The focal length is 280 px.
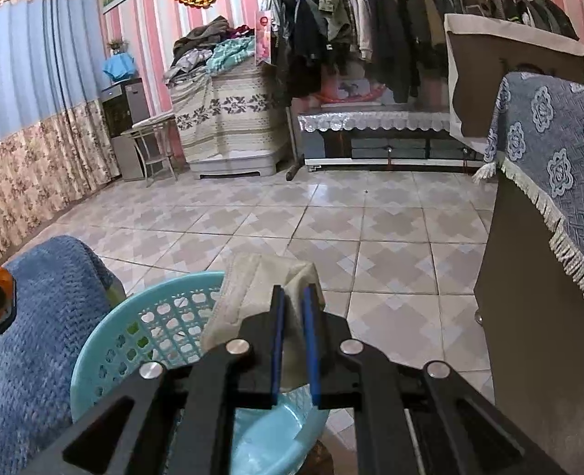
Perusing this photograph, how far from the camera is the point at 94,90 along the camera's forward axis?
2145 mm

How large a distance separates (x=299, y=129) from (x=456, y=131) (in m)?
1.128

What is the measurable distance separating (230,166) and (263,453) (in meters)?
1.936

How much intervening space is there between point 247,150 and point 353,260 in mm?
1225

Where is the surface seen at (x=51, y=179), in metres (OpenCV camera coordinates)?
(-2.318, -0.508, 1.943)

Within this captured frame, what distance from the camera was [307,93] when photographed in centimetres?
172.9

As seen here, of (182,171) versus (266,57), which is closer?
(266,57)

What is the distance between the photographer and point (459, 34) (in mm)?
969

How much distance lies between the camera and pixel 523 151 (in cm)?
39.6

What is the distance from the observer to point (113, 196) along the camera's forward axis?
89.11 inches

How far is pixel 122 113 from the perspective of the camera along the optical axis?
2243mm

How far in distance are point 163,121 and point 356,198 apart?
5.493ft

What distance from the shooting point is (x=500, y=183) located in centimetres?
52.3

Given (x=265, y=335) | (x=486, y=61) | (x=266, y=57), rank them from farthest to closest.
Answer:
(x=266, y=57)
(x=486, y=61)
(x=265, y=335)

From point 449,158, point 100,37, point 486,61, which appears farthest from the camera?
point 100,37

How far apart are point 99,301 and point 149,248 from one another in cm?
108.0

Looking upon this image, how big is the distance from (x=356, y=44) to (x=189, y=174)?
172.6 centimetres

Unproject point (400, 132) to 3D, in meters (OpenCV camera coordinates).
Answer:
(0.707, -0.675, 1.648)

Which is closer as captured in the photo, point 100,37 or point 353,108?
point 353,108

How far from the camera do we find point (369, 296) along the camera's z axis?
92.0 centimetres

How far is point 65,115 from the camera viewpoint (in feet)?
6.249

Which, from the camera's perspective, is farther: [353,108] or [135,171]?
[135,171]

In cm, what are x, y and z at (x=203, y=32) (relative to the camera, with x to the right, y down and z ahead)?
(-66.1, -149.2, 160.1)
